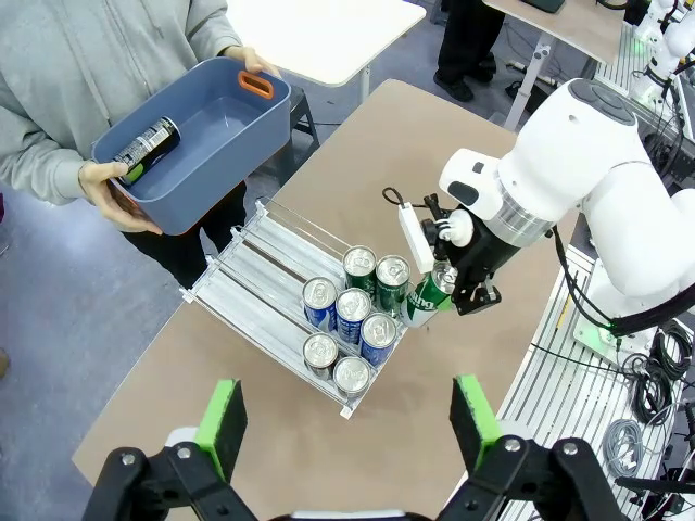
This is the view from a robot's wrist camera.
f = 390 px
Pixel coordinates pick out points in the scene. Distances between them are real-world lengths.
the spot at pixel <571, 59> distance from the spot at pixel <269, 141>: 328.2 centimeters.
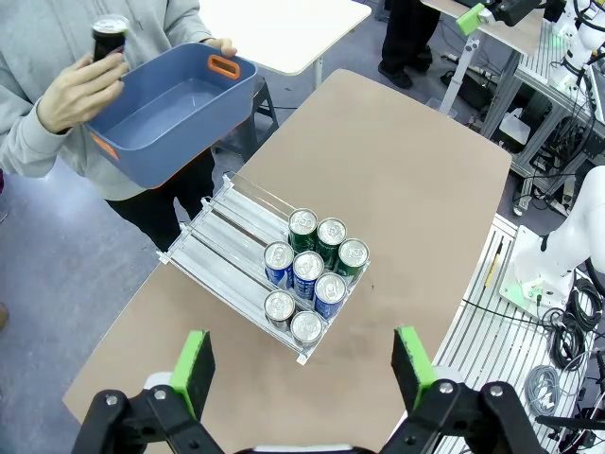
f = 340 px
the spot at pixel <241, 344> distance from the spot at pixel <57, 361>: 145.4 centimeters.
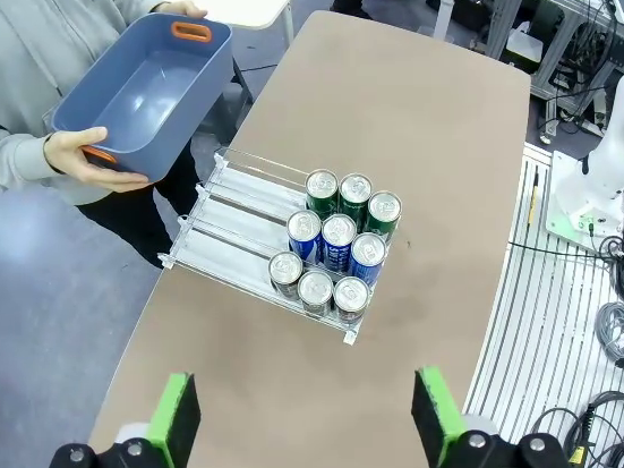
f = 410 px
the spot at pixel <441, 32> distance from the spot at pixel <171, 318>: 185.2 centimeters.
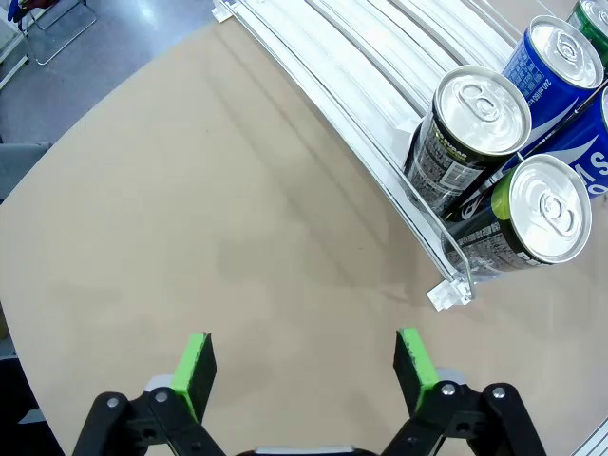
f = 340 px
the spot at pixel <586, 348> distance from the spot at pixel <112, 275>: 44.4 centimeters.
